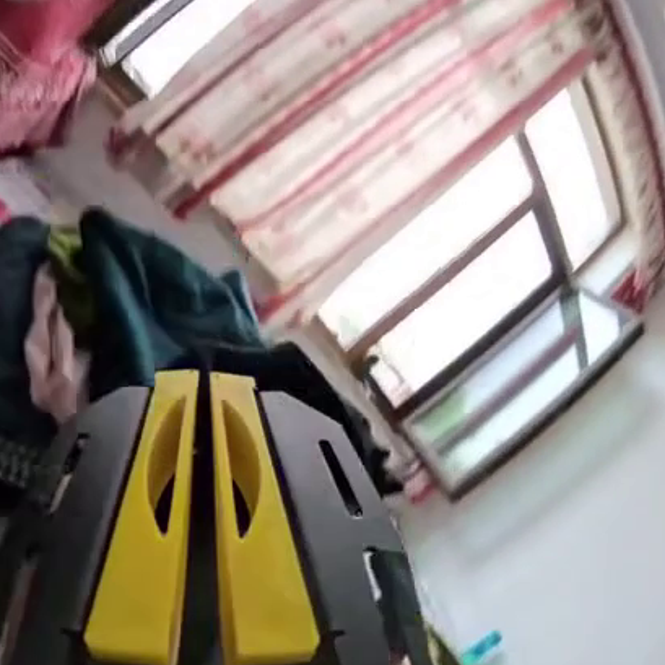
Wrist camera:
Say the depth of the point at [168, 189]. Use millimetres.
2136 millimetres
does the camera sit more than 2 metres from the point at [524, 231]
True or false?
true
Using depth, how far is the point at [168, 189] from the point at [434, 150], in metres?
1.548 metres
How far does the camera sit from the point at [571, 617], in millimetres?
2169 millimetres
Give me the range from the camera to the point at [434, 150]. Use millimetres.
2631 millimetres
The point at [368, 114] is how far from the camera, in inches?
95.0 inches
